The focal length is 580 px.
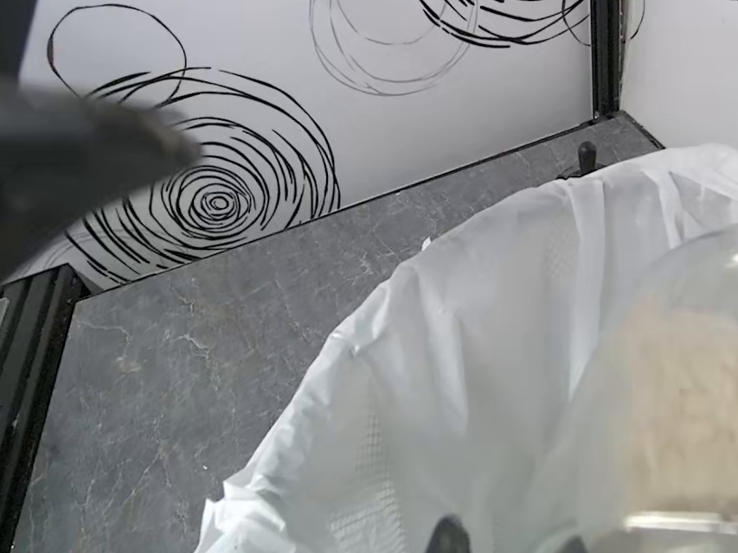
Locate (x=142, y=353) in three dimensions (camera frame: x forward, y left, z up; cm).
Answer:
(67.0, 21.8, -6.9)

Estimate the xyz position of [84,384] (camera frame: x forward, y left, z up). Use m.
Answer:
(0.665, 0.266, -0.093)

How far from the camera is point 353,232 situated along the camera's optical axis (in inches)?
27.97

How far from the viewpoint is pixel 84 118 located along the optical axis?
0.227 feet

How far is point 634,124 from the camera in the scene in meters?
0.710

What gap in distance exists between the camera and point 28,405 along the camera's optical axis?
26.07 inches

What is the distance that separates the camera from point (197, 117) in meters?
0.720

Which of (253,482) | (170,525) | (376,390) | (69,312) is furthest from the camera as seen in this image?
(69,312)

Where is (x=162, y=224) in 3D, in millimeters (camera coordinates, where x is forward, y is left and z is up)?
(799, 244, 65)

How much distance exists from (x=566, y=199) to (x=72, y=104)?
192 mm

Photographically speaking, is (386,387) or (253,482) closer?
(253,482)

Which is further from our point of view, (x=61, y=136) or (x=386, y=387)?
(x=386, y=387)

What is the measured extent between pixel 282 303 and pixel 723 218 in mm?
512

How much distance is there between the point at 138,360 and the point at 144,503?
157 mm

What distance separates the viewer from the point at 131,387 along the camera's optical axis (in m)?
0.641

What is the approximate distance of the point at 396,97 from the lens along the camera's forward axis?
74.0 centimetres

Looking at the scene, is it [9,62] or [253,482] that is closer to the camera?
[9,62]

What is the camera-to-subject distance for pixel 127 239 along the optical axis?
31.68 inches

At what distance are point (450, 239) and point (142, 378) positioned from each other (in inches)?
19.53

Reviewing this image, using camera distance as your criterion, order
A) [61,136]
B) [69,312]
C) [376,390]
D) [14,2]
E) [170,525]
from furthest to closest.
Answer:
[69,312] > [170,525] > [376,390] > [14,2] > [61,136]

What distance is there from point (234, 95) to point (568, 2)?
0.429 metres

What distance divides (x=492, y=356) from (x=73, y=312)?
26.04 inches

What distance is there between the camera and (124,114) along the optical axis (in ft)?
0.232
